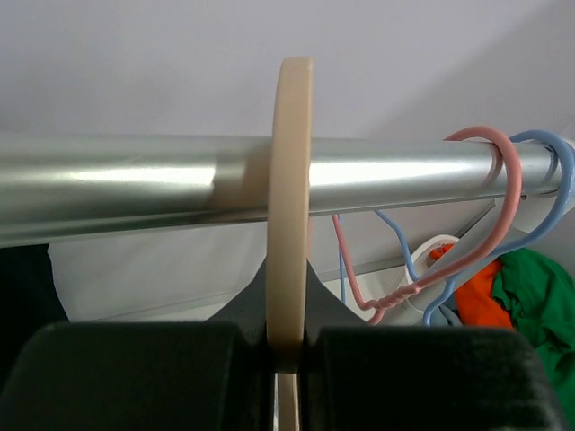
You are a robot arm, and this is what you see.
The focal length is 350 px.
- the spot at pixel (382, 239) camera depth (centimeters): 70.2
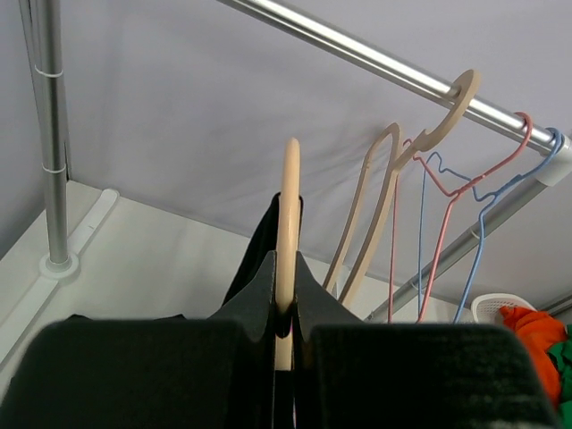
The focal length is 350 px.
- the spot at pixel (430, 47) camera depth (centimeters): 47.9
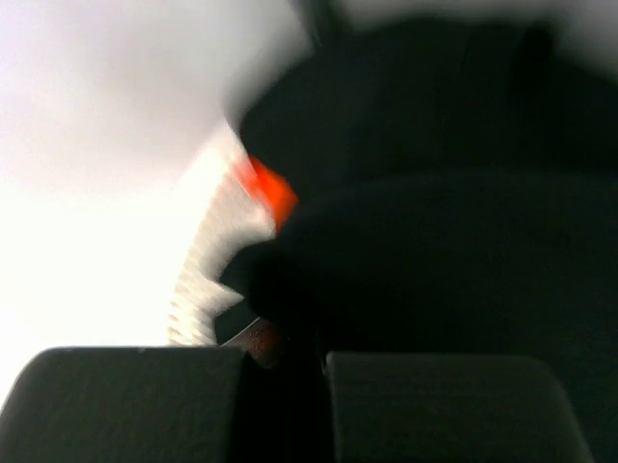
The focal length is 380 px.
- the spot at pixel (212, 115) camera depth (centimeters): 32.3
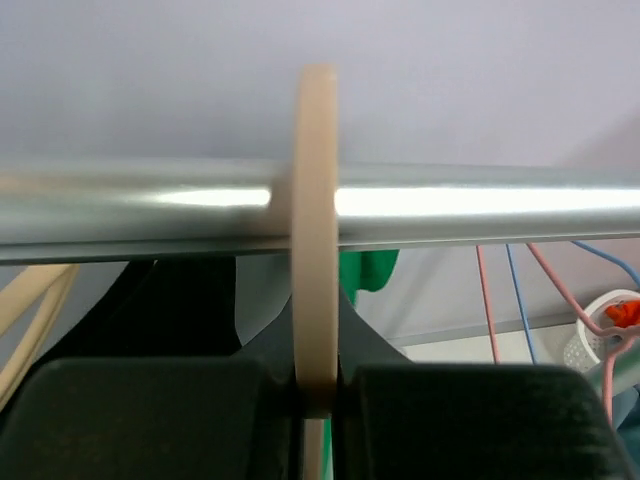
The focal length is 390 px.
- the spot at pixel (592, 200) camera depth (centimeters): 9.7
